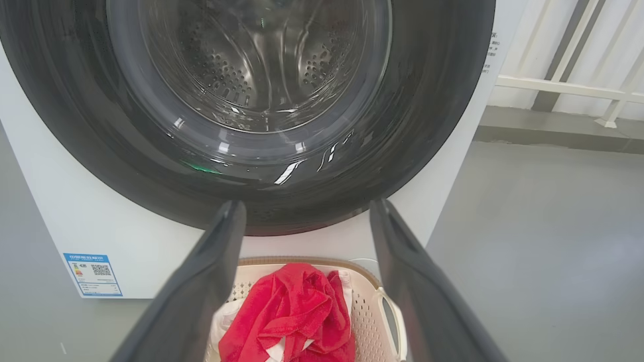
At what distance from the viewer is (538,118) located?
1579 millimetres

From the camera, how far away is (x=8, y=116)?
37.3 cm

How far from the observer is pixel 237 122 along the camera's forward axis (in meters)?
0.448

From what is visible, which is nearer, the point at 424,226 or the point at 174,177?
the point at 174,177

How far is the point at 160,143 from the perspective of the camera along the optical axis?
39.7cm

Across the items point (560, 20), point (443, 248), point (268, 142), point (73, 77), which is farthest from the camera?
point (560, 20)

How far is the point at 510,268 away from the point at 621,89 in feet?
4.132

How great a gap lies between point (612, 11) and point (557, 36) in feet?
0.665

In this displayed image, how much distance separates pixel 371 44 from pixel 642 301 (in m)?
0.961

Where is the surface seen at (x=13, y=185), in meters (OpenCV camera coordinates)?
(-0.832, 0.013, 0.811)

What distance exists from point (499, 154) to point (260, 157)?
4.150 ft

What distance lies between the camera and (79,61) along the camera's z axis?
33.3cm

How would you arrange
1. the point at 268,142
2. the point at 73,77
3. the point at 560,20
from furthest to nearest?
the point at 560,20 > the point at 268,142 > the point at 73,77

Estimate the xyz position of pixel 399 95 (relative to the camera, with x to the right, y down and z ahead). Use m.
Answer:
(0.090, -0.098, 0.377)

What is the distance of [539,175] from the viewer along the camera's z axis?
128.8cm

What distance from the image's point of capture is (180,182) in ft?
1.348

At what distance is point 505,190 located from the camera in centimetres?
116.0

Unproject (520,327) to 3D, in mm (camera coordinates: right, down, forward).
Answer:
(418, 310, 686)

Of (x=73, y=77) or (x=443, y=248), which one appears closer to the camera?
(x=73, y=77)

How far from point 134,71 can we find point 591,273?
1.123 m

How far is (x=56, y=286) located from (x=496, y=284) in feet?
3.176

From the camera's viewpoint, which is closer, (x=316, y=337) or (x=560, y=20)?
(x=316, y=337)

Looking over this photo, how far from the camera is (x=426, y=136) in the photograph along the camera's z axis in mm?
400
